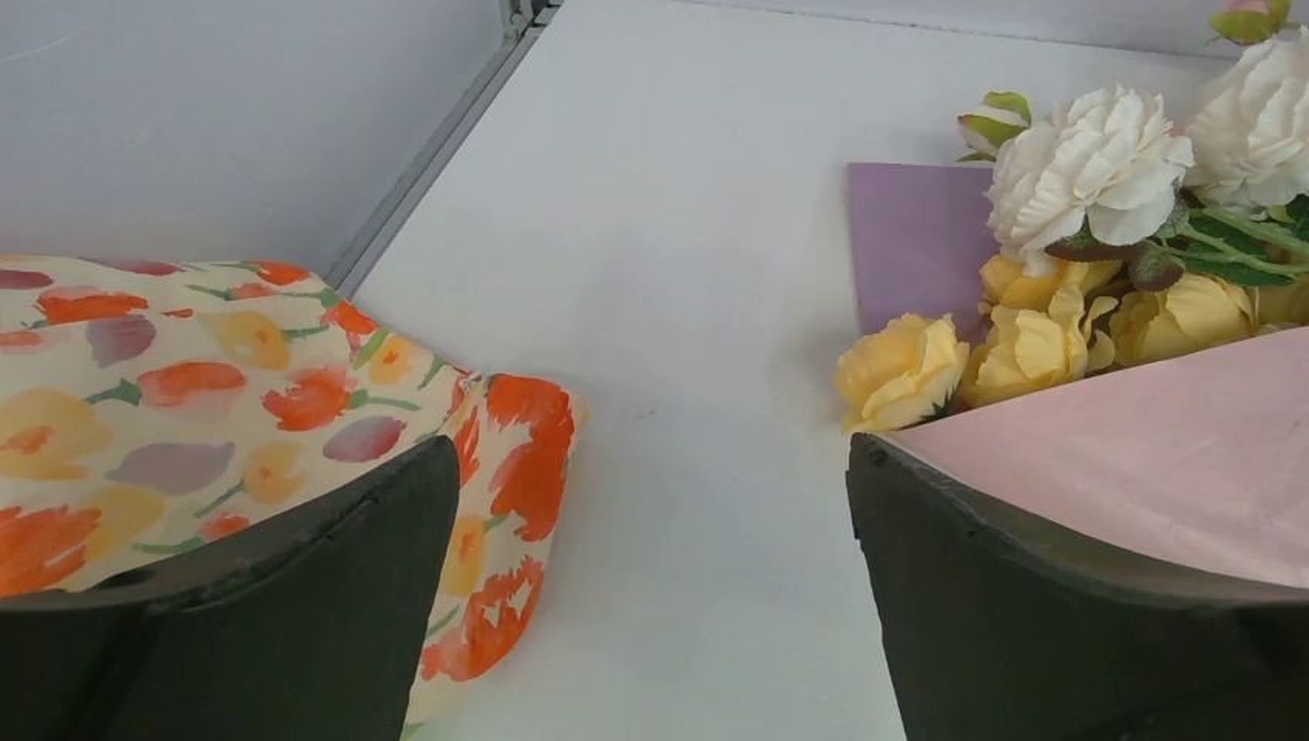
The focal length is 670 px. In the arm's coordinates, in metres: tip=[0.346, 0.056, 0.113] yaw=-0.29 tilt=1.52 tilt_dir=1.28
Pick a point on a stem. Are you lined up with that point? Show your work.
Stem: at (1266, 232)
Where the gripper would land, going straight down: (666, 603)
Offset right in the picture ≈ 0.217 m
Offset up in the picture ≈ 0.103 m
Picture right, in the arm's axes = (cos(yaw), sin(yaw)) = (cos(-0.29), sin(-0.29)) = (0.958, -0.286)
Picture up, in the arm's axes = (-sin(yaw), cos(yaw)) = (0.286, 0.958)
Move = offset right · picture right + offset up · picture up = 0.217 · (0.958, -0.286) + 0.103 · (0.286, 0.958) = (0.237, 0.037) m
New position = tip + move = (0.346, 0.056) + (0.237, 0.037) = (0.583, 0.093) m
Distance to move = √(0.237² + 0.037²) = 0.240 m
Lined up (within 0.02 m)? 0.240 ≥ 0.02, so no
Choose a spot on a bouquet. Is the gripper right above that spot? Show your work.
Bouquet: at (1143, 270)
Where the gripper would land, going straight down: (666, 603)
Offset right in the picture ≈ 0.174 m
Offset up in the picture ≈ 0.094 m
Picture right, in the arm's axes = (cos(yaw), sin(yaw)) = (cos(-0.29), sin(-0.29)) = (0.958, -0.286)
Picture up, in the arm's axes = (-sin(yaw), cos(yaw)) = (0.286, 0.958)
Move = offset right · picture right + offset up · picture up = 0.174 · (0.958, -0.286) + 0.094 · (0.286, 0.958) = (0.194, 0.040) m
New position = tip + move = (0.346, 0.056) + (0.194, 0.040) = (0.540, 0.096) m
Distance to move = √(0.194² + 0.040²) = 0.198 m
Lined up (within 0.02 m)? 0.198 ≥ 0.02, so no
